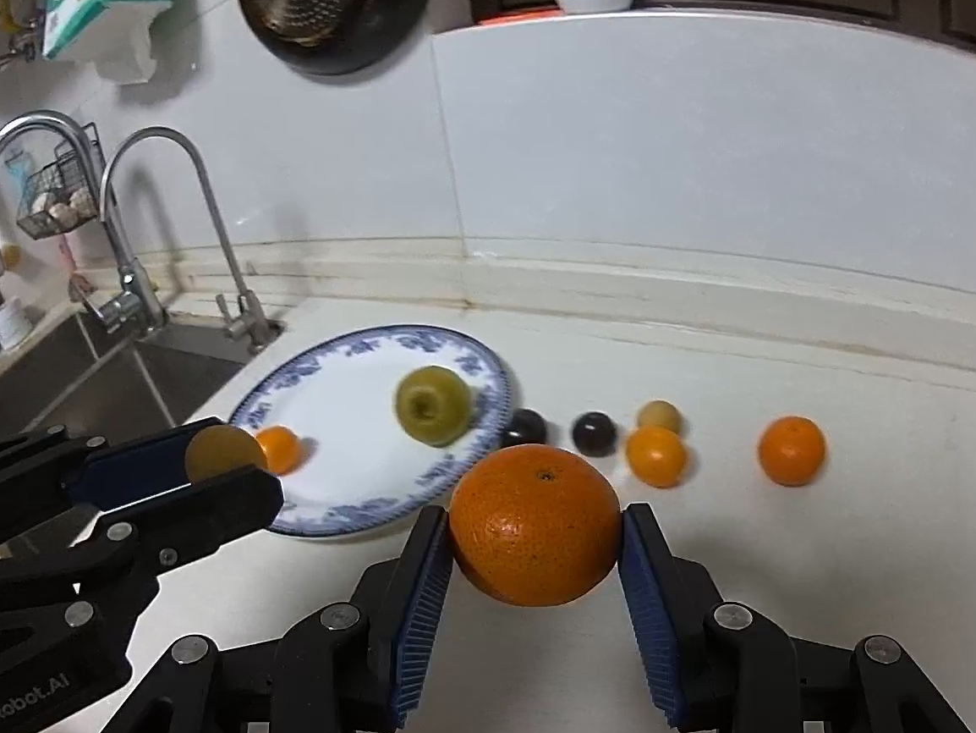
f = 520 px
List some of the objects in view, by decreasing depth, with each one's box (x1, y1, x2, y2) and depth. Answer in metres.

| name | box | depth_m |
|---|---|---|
| metal faucet | [99, 126, 277, 352] | 0.482 |
| blue and white plate | [230, 325, 511, 537] | 0.318 |
| green fruit | [394, 366, 473, 447] | 0.312 |
| dark round fruit | [501, 408, 547, 447] | 0.310 |
| dark round fruit | [572, 411, 617, 457] | 0.304 |

